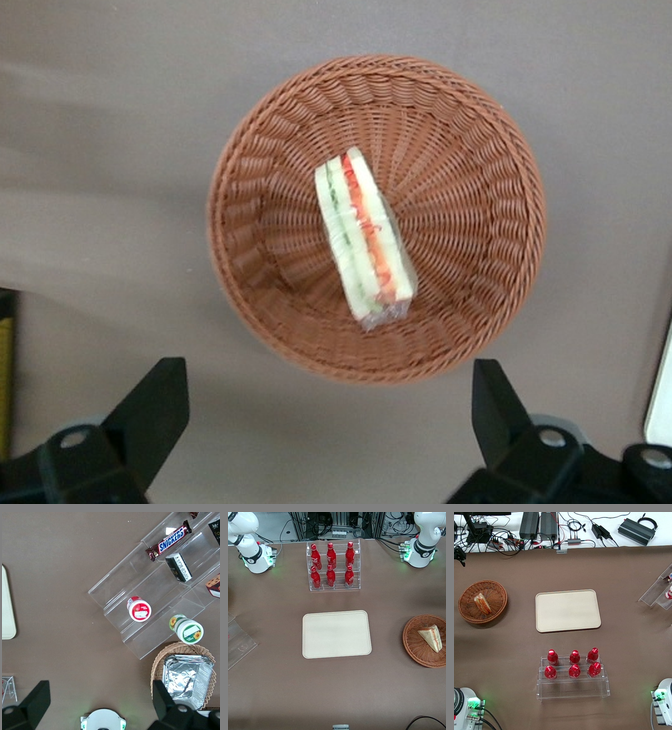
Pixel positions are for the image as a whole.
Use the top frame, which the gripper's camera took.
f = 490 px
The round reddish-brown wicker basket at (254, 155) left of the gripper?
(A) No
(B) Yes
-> B
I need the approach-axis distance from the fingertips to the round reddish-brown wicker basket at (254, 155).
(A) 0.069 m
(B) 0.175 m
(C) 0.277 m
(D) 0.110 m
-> C
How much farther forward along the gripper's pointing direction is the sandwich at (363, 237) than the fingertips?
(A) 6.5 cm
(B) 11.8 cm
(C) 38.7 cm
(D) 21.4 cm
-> D
